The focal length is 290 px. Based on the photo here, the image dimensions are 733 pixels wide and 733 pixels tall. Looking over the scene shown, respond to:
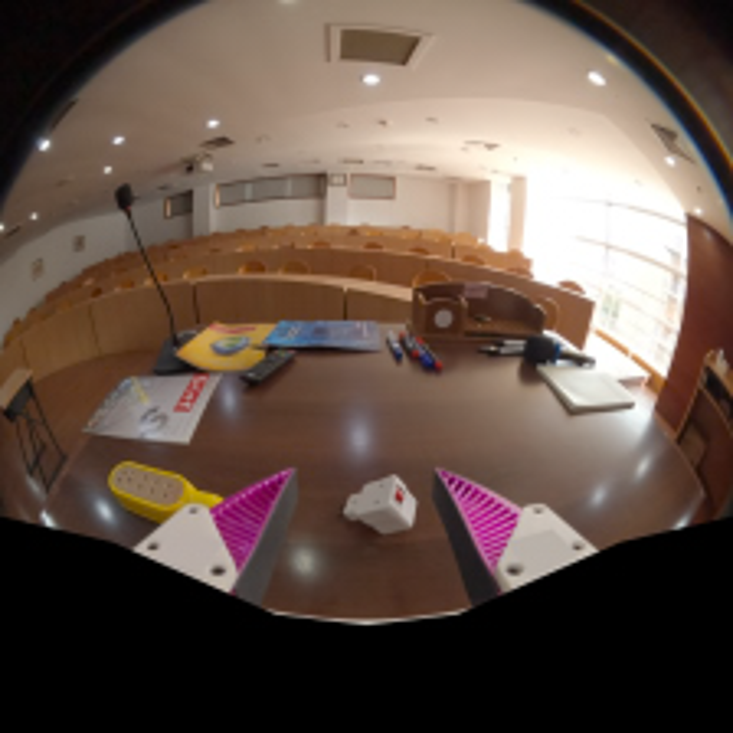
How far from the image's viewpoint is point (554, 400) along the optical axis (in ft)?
1.61

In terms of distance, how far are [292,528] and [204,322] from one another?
113.77 inches

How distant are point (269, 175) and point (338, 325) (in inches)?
260.14

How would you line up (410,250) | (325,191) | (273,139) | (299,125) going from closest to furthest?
(299,125)
(273,139)
(410,250)
(325,191)

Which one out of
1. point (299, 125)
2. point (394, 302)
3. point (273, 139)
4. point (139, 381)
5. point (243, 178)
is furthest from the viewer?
point (243, 178)

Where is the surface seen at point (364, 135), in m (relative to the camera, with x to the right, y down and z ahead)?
(-0.029, -3.076, 2.903)

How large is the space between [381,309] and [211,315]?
179.8 centimetres

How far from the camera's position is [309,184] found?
5.94 meters

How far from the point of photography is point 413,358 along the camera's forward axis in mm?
638

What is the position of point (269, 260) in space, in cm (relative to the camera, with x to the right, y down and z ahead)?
(-123.5, -134.1, 333.4)

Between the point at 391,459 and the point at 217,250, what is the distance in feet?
16.28

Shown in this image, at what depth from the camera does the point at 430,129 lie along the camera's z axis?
8.029 ft

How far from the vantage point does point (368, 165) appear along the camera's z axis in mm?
4854

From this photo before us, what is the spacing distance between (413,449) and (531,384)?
0.35 m

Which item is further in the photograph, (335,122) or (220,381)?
(335,122)

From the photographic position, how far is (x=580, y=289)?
2.43m

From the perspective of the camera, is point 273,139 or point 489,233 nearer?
point 273,139

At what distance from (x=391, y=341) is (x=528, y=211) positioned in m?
5.47

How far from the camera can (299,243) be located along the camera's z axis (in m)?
4.51

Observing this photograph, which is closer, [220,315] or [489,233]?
[220,315]

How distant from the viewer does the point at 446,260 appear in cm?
270.6

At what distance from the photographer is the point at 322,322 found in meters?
0.81

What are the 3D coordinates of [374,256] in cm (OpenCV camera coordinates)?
(8.6, -121.0, 304.1)
